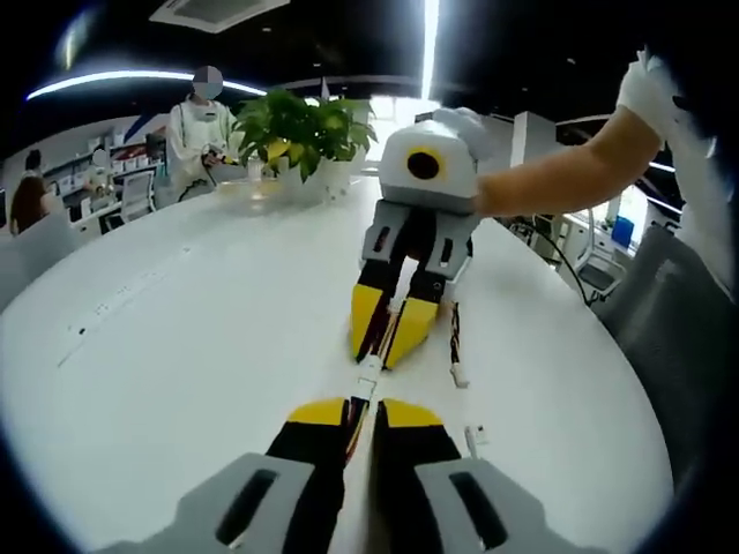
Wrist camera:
Which one is less deep in the scene, the surface at 321,306 or the white table at 173,347?
white table at 173,347
Q: distance between the potted plant at 301,133 and the white table at 173,347? Measure in cm. Leave out the unit.
50.0
what's the real distance the surface at 320,377 to the white JST connector at 366,386
Measure in cm. Leave out the unit.
3.1
Distance of the small white connector at 472,436 from the lens? Measure in cm. Leave out the unit.
10.8
